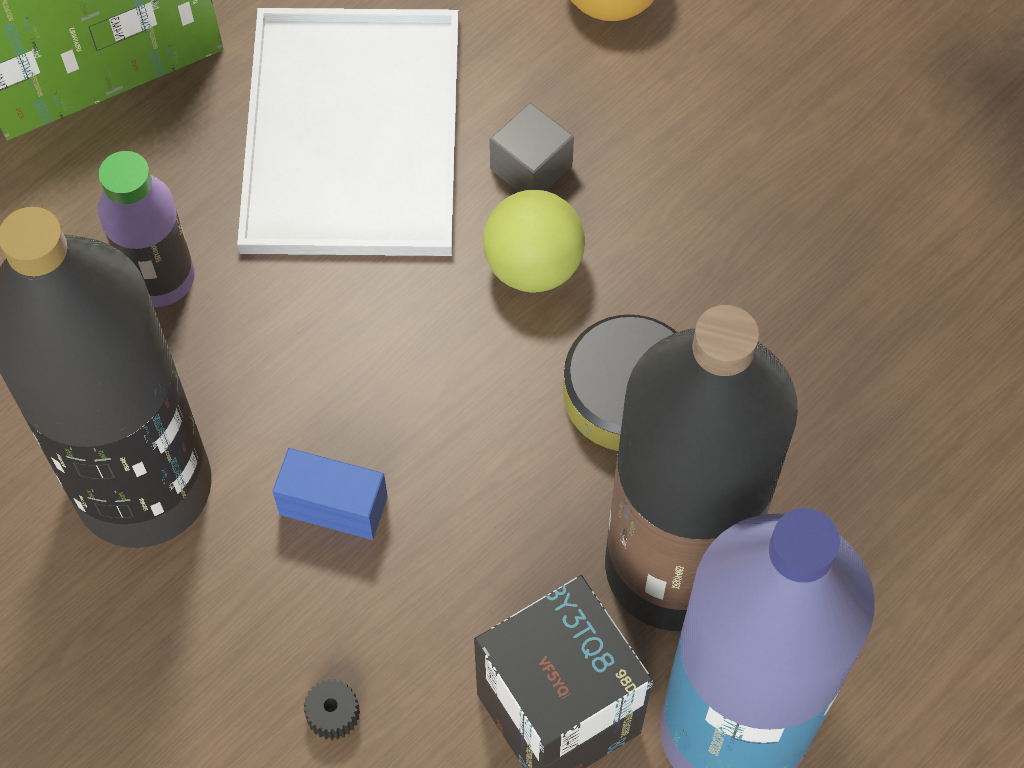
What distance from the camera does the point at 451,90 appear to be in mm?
1315

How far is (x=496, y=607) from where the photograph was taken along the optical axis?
3.819 ft

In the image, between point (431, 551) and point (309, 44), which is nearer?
point (431, 551)

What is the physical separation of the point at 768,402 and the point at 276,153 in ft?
1.63

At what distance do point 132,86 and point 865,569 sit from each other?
2.184 feet

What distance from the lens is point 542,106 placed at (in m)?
1.32

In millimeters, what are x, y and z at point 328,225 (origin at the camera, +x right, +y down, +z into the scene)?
(-124, -107, 1279)

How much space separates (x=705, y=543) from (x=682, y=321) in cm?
26.0

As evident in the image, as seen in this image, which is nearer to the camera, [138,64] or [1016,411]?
[1016,411]

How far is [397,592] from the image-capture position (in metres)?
1.17

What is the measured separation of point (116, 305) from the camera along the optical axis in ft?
3.18

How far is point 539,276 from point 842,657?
1.300 ft

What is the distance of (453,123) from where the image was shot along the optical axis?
1303mm

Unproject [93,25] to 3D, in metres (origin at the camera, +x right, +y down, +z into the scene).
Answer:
(-0.277, -0.237, 1.255)

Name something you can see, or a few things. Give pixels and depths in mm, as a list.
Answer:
- gear (327, 700): 1122 mm

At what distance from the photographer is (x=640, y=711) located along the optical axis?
107.8cm

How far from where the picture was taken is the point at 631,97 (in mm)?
1327

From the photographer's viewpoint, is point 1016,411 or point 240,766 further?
point 1016,411
